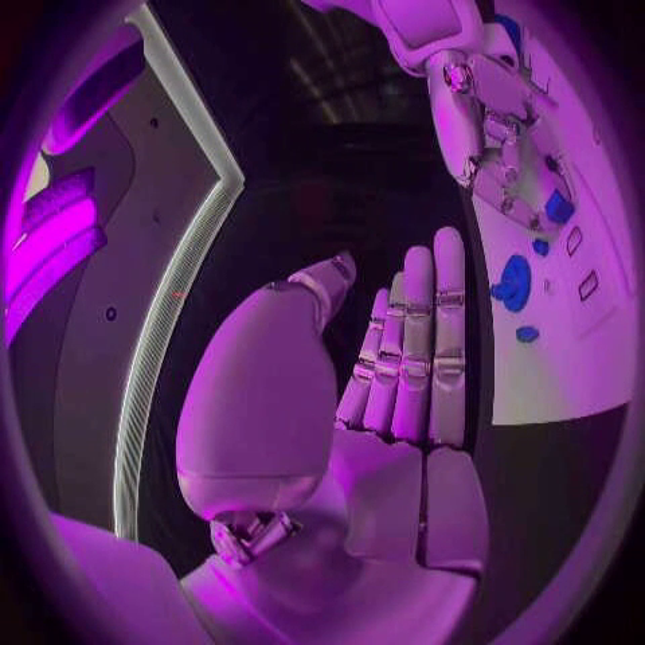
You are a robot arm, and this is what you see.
Q1. Under 240 centimetres from the camera, the spot at pixel (327, 208)? (yes/no)
A1. yes

Q2. Under 290 centimetres from the camera, the spot at pixel (266, 206)? (yes/no)
A2. yes

Q3. Under 70 centimetres from the camera, the spot at pixel (316, 229)? (yes/no)
A3. no

Q4. Under 170 centimetres from the camera, the spot at pixel (348, 168)? (yes/no)
A4. yes

